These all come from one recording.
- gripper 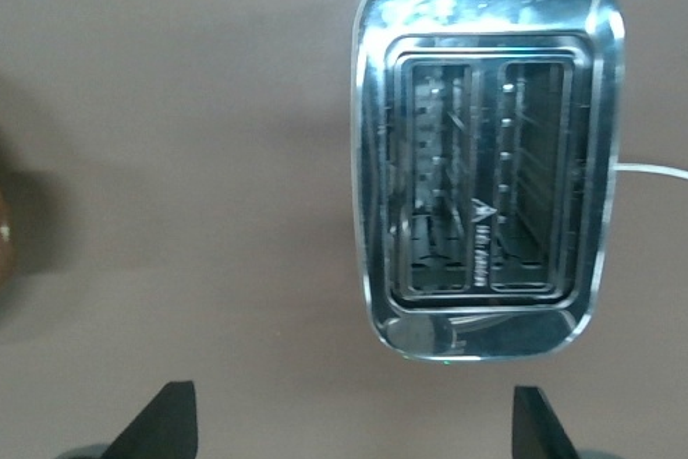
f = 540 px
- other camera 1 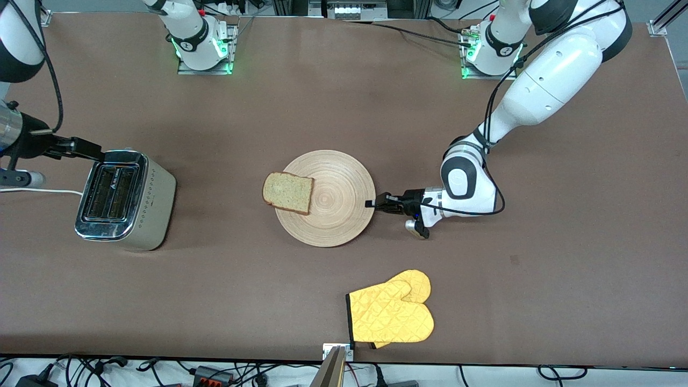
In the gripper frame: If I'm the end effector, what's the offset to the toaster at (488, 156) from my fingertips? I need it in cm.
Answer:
6.7 cm right, 6.8 cm up and 16.3 cm forward.
